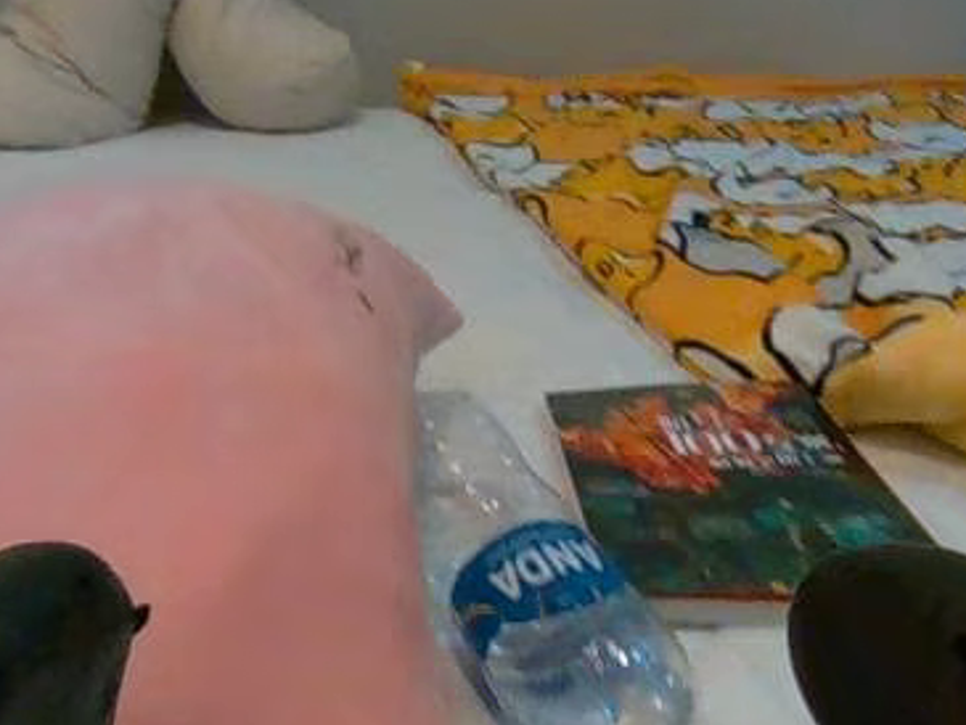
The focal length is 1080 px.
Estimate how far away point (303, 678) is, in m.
0.235
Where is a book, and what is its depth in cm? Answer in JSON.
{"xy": [723, 482], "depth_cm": 48.7}
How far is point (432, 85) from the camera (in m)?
1.295
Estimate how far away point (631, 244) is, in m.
0.789
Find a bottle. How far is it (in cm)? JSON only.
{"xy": [565, 617], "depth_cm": 35.8}
